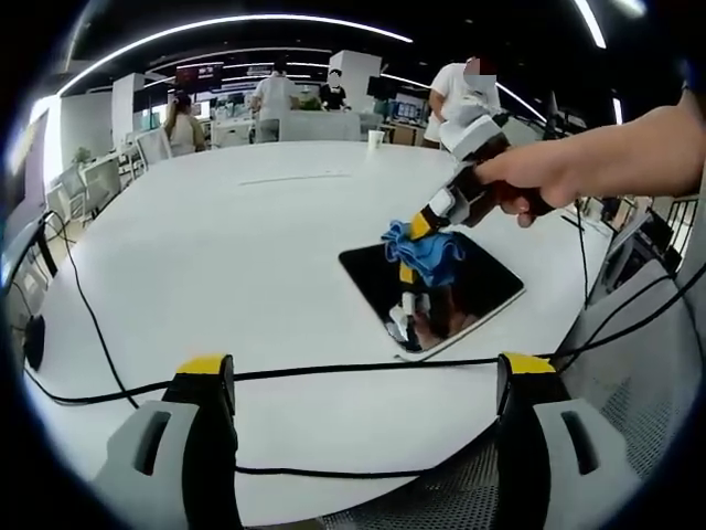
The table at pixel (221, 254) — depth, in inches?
Roughly 10.8 in.
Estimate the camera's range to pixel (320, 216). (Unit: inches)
Pixel (320, 216) sits about 15.2 in away.
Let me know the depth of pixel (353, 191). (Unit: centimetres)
Estimated at 49.8 cm.
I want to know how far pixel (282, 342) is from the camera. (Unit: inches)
It's 7.5 in away.
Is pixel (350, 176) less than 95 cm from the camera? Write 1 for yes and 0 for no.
1
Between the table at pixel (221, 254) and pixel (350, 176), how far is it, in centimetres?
roughly 42.1 cm
